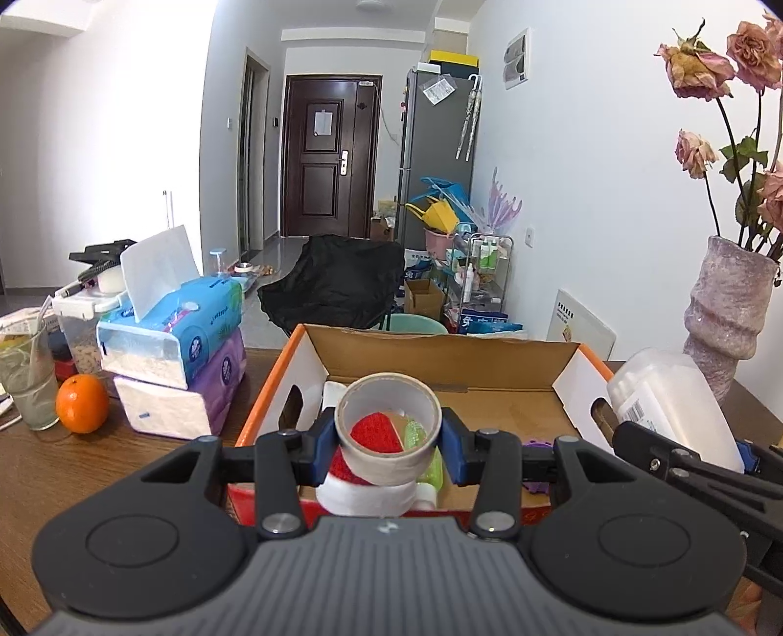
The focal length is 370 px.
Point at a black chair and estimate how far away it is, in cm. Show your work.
Pixel: (338, 279)
Edges: (257, 290), (404, 275)
Size in pixels = √((404 - 257)² + (290 - 275)²) = 148 px
Actual size ≈ 61.8 cm
Distance = focal length × actual size / size in pixels = 370 × 61.8 / 148 = 154.5 cm
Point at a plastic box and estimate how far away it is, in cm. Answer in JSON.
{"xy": [676, 401], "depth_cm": 13.6}
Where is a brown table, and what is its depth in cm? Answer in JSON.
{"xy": [98, 480], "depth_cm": 23.2}
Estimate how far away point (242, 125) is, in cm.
294.4
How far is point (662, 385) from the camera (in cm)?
14.5
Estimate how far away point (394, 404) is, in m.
0.158
